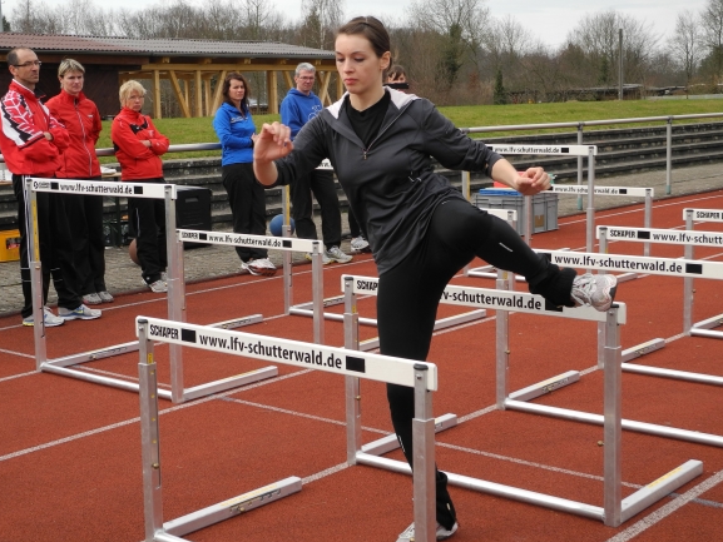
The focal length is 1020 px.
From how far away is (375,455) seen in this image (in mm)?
5239

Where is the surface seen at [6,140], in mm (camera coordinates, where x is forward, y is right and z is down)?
(8293, -2885, -1060)

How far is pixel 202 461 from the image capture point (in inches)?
208

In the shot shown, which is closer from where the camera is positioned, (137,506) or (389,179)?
(389,179)

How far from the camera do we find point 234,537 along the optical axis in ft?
14.1

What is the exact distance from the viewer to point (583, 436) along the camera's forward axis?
554 centimetres

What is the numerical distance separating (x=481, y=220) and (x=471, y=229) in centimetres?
5

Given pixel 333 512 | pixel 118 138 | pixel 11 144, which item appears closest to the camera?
pixel 333 512

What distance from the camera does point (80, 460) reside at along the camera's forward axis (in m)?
5.36

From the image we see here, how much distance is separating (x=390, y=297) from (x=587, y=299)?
2.72 feet

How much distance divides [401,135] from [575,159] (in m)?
19.4

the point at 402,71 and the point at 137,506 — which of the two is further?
the point at 402,71

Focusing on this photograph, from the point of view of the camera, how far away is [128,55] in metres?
27.7

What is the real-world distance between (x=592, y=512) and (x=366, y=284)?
1636 mm

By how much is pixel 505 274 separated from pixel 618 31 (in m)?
65.4

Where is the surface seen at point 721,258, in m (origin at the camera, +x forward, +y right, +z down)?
(11.51, 4.04, -0.14)

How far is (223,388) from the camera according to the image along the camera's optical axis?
6648 millimetres

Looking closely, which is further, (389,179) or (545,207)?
(545,207)

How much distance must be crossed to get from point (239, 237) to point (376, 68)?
3.55 metres

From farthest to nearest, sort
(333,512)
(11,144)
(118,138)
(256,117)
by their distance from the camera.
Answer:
(256,117) → (118,138) → (11,144) → (333,512)

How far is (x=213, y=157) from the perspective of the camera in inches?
675

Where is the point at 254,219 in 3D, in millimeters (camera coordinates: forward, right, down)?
(11174, -1165, -562)

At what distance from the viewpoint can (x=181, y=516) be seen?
4.54 m
